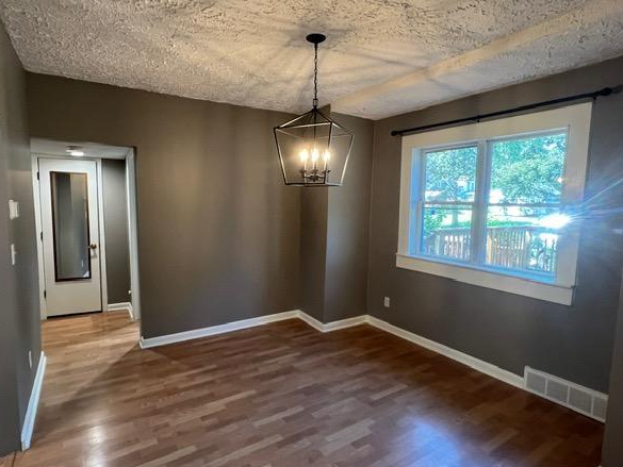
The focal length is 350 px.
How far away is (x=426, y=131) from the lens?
371 centimetres

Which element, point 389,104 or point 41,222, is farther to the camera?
point 41,222

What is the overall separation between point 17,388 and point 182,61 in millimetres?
2481

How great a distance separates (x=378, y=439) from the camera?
2315 millimetres

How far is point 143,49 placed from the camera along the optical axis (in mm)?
2558

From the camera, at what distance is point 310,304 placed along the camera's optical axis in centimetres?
445

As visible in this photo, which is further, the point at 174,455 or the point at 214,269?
the point at 214,269

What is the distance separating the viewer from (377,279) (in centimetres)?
439

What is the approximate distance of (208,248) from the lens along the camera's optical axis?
3963mm

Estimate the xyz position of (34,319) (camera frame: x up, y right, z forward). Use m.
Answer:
(-0.73, -2.34, 2.99)

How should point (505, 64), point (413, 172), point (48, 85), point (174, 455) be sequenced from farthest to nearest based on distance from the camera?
point (413, 172)
point (48, 85)
point (505, 64)
point (174, 455)

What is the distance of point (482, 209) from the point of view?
10.8 feet

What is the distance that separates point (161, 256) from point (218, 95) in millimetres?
1780

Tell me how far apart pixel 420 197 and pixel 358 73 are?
5.11 ft

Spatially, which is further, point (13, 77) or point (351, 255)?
point (351, 255)

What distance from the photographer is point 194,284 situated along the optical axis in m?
3.91

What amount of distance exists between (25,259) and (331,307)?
2955 mm

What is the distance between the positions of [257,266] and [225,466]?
8.06 ft

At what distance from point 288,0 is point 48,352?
3.89 m

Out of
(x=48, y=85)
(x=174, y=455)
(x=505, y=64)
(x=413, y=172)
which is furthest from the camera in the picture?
(x=413, y=172)

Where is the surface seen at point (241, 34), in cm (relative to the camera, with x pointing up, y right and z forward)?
(130, -46, 232)

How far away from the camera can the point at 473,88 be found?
3.11 metres

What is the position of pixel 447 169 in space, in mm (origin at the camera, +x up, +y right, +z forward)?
(663, 1418, 3681)
